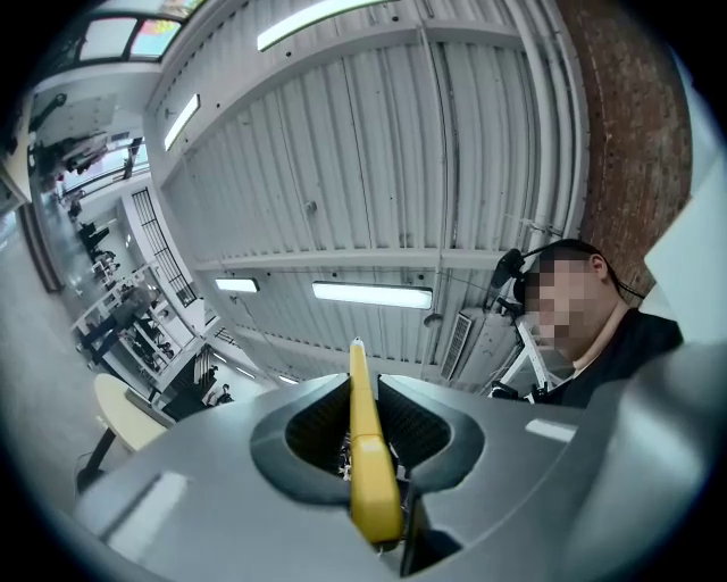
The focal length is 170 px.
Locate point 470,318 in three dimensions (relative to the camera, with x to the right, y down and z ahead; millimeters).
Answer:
(1089, 290, 1562)

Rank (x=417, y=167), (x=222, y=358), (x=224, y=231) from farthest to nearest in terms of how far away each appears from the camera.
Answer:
(x=222, y=358) > (x=224, y=231) > (x=417, y=167)

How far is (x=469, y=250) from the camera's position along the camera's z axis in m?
1.436

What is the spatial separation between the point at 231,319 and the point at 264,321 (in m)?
1.505

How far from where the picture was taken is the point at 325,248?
1915mm

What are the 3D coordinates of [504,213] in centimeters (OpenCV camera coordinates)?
(124.5, -67.9, 118.2)

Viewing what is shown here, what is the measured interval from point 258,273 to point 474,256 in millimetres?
2932

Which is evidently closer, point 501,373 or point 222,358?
point 501,373

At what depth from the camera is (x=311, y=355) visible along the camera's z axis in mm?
3174

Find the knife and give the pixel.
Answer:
(366, 454)

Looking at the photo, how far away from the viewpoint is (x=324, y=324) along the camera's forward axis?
2.762m

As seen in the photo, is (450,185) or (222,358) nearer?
(450,185)

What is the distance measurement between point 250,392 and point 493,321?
7.930 metres

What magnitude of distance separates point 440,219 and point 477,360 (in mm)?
1720

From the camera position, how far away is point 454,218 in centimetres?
136.1

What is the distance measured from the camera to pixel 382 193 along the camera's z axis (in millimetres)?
1412

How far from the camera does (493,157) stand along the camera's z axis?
3.156ft

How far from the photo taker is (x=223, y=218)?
208.7 cm
